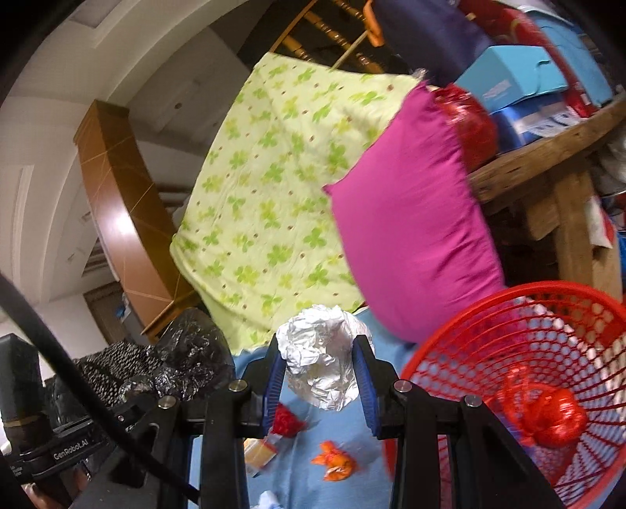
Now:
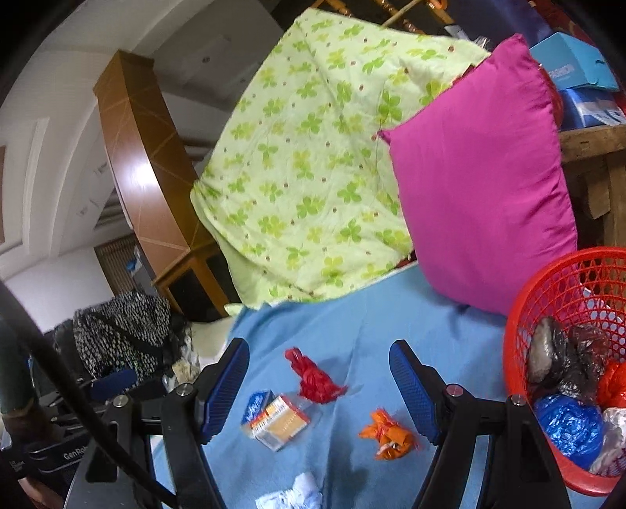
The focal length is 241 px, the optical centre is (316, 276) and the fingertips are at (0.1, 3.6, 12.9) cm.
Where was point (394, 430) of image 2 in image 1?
[338, 457]
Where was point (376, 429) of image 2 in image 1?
[325, 457]
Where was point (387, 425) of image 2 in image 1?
[332, 454]
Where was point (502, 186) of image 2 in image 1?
[413, 244]
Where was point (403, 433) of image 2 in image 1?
[345, 459]
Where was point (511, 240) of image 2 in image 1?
[427, 292]
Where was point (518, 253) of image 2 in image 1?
[434, 303]
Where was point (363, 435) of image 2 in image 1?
[314, 462]
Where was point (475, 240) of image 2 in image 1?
[399, 292]
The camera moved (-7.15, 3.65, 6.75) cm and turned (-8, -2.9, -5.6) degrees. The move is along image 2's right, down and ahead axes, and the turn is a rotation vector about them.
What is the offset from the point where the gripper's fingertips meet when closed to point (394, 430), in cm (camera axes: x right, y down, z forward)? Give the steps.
Same point in image 1: (338, 457)
Lens distortion: too large to triangulate
Depth ≈ 22.7 cm
Right of the camera ≈ 9.0 cm
Down from the camera ≈ 17.8 cm
Offset = (right, down, depth) - fingertips = (9.0, 17.8, 22.7) - (0.1, 3.6, 12.9) = (8.9, 14.2, 9.8) cm
Between the fingers? no
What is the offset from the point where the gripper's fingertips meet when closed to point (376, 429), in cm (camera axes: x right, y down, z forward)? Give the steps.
Same point in image 1: (325, 457)
Lens distortion: too large to triangulate
Depth ≈ 24.6 cm
Right of the camera ≈ 7.4 cm
Down from the camera ≈ 18.8 cm
Offset = (right, down, depth) - fingertips = (7.4, 18.8, 24.6) - (0.1, 3.6, 12.9) = (7.3, 15.2, 11.7) cm
Between the fingers? no
